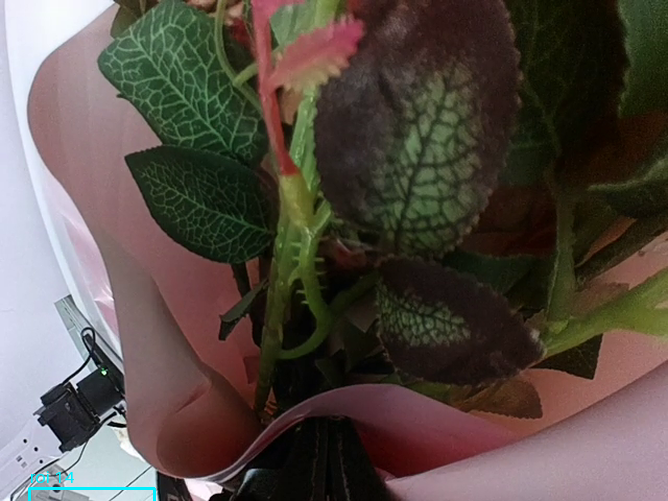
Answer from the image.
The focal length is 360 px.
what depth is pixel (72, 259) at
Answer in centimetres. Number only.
38.9

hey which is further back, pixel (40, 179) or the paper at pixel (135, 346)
pixel (40, 179)

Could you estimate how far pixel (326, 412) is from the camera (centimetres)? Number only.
7.9

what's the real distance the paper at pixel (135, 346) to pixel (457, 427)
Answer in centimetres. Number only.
7.8

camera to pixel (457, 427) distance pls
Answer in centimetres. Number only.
7.6

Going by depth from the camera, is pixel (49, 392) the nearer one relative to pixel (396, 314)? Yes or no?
no

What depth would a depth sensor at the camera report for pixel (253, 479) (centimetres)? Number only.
6.3

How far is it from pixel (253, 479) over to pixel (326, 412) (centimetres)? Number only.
2.4

